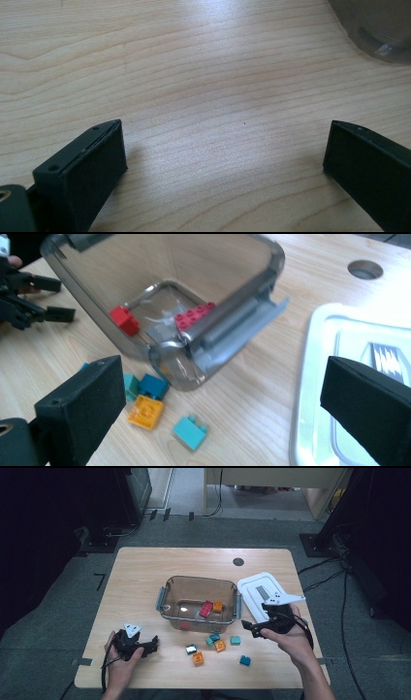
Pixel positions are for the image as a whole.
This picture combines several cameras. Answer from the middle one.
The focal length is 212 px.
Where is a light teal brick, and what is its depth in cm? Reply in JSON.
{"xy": [191, 432], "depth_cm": 21.7}
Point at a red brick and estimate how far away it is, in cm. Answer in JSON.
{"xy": [125, 320], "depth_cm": 28.6}
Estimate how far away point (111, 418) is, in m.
0.082
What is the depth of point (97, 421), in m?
0.073
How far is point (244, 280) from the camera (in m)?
0.252
